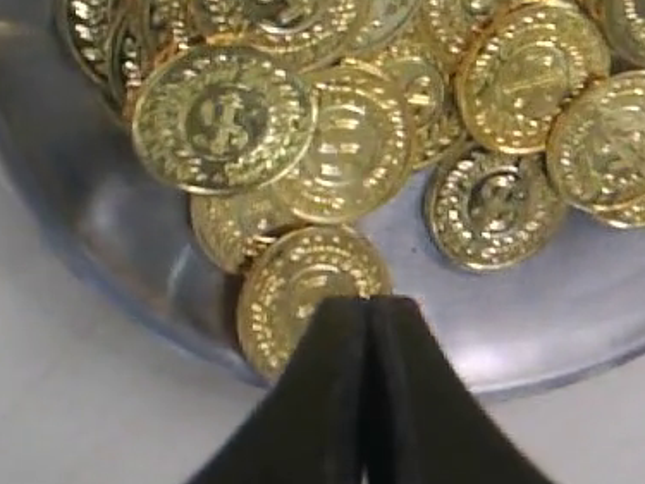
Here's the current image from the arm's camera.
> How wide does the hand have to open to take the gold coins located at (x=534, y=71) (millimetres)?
Approx. 34 mm.
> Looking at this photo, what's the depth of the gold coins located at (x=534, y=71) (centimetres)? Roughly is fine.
Approx. 18 cm.
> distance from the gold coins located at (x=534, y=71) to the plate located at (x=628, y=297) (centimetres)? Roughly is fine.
Approx. 7 cm.
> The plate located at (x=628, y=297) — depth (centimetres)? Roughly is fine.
Approx. 21 cm.
